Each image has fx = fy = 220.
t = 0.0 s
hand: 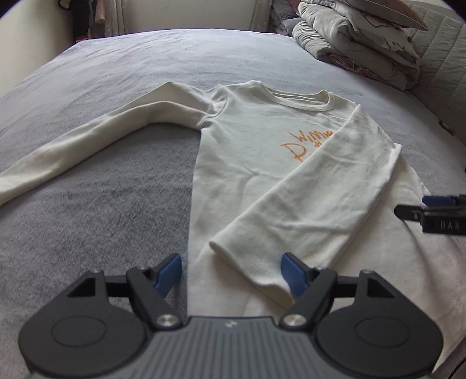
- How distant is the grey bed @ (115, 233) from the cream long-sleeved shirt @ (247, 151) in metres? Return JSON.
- {"value_m": 0.159}
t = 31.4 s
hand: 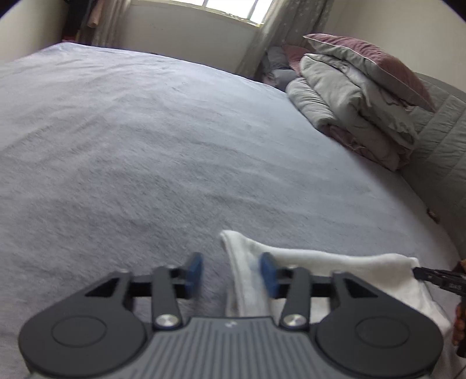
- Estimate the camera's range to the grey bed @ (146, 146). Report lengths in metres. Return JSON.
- {"value_m": 0.263}
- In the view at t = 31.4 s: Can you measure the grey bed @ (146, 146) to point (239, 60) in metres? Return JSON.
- {"value_m": 2.164}
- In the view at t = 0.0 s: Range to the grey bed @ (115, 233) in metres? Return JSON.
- {"value_m": 0.168}
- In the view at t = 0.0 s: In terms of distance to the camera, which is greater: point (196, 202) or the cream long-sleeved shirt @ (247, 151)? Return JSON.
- {"value": "cream long-sleeved shirt @ (247, 151)"}
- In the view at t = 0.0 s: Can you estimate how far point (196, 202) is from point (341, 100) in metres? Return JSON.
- {"value_m": 0.367}
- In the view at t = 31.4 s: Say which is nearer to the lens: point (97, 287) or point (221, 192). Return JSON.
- {"value": "point (97, 287)"}
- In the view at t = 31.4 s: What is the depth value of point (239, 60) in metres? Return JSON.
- {"value_m": 1.891}
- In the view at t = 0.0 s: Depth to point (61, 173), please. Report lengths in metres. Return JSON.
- {"value_m": 0.202}
